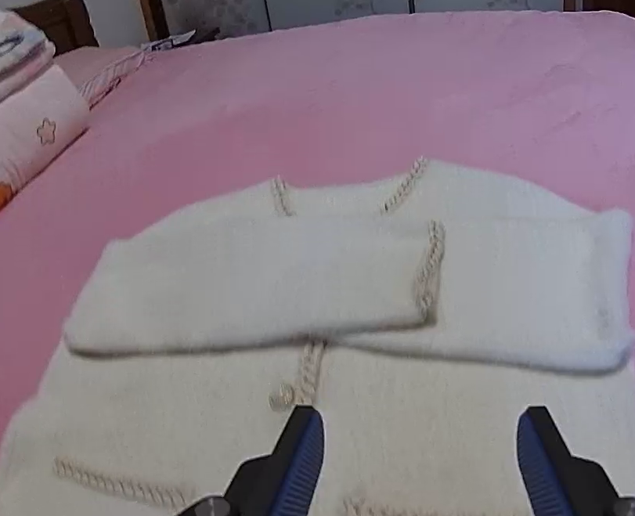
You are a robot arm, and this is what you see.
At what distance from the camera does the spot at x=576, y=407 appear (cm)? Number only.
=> 28.5
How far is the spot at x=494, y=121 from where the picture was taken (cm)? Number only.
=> 65.4
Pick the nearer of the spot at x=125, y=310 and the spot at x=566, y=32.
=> spot at x=125, y=310
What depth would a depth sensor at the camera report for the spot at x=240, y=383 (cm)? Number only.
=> 37.5
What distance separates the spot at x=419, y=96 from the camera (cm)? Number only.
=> 78.9
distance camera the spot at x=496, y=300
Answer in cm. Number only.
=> 38.0
